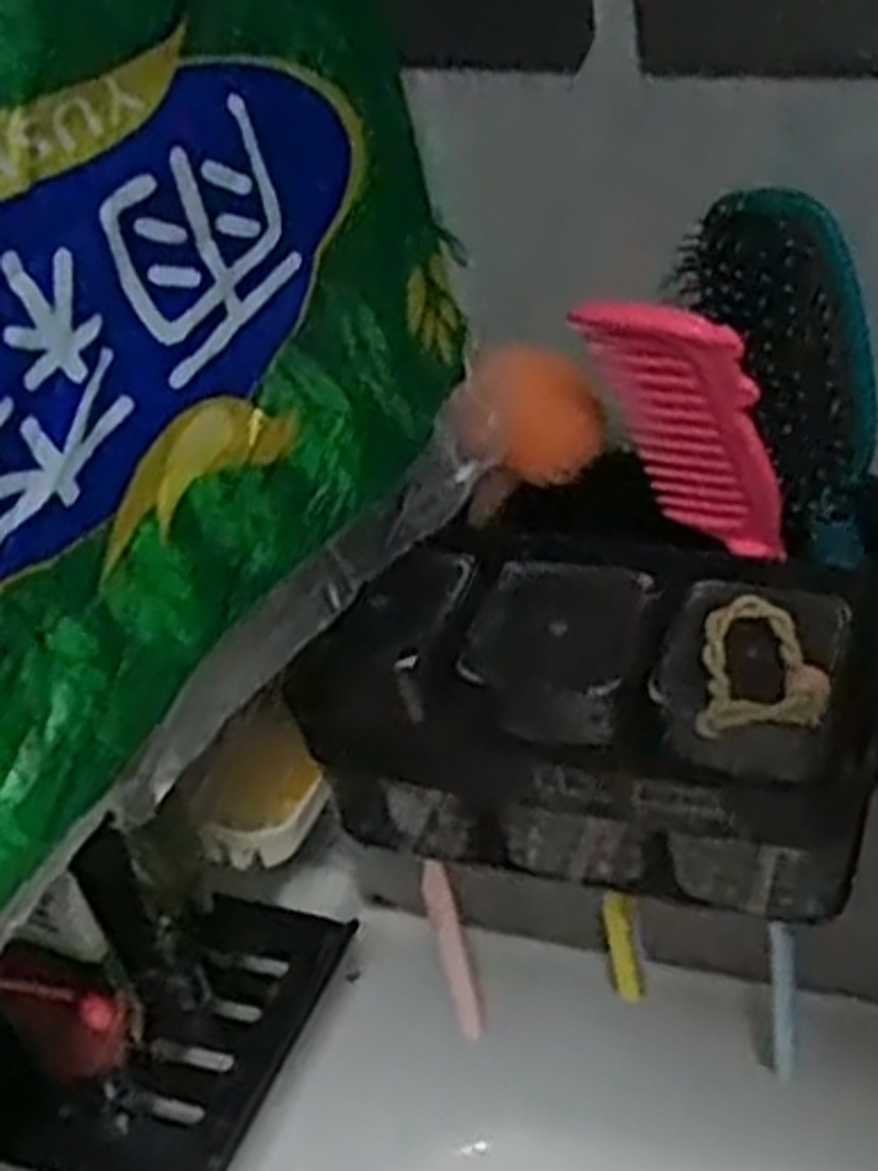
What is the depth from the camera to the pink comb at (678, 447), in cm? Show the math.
Edge pixels: (640, 302), (765, 559)
Actual size parallel to the image plane ≈ 9.6 cm
Size in the image = √((765 − 640)² + (559 − 302)²) = 286 px
Focal length ≈ 1370 px
Distance = focal length × actual size / size in the image = 1370 × 9.6 / 286 = 46.0 cm
